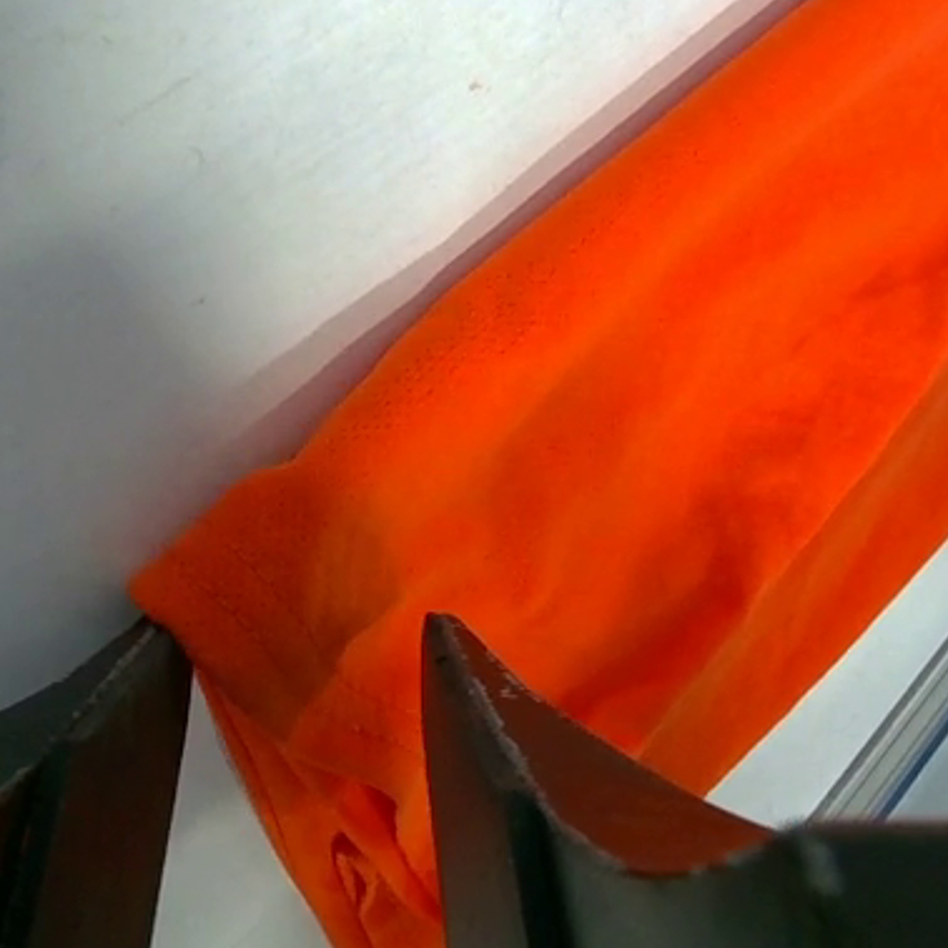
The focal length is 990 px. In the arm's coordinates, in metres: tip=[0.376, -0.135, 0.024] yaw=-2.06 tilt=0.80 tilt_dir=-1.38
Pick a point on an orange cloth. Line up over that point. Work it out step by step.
Orange cloth: at (665, 447)
Spot straight below the gripper: (296, 627)
Gap right in the image ≈ 0.104 m
Gap up in the image ≈ 0.004 m
Image right, in the arm's axes = (cos(yaw), sin(yaw)) = (cos(-2.06), sin(-2.06)) = (-0.470, -0.883)
Image up, in the arm's axes = (-sin(yaw), cos(yaw)) = (0.883, -0.470)
Move = gap right × image right + gap up × image up = 0.104 × (-0.470, -0.883) + 0.004 × (0.883, -0.470) = (-0.045, -0.094) m
Target = tip + move = (0.376, -0.135) + (-0.045, -0.094) = (0.331, -0.229) m
Length of the move = √((-0.045)² + (-0.094)²) = 0.104 m
Lined up to begin with (within 0.02 m)? 0.104 ≥ 0.02, so no
